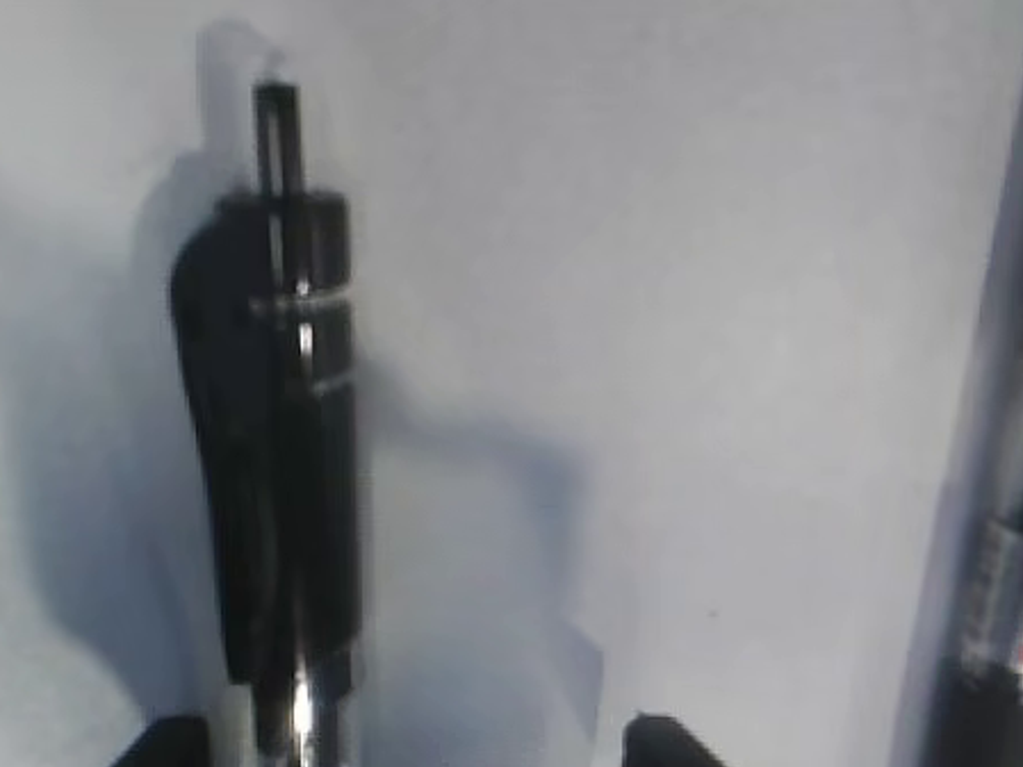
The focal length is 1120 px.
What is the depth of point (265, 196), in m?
0.096
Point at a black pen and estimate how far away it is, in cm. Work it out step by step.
Pixel: (297, 656)
Edges: (218, 588), (363, 581)
Span in the image = √((363 - 218)² + (588 - 581)²) = 145 px
Physical span ≈ 1.4 cm
Distance = focal length × physical span / span in the image = 1120 × 1.4 / 145 = 10.8 cm
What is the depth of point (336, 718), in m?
0.114
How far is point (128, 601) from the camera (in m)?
0.115
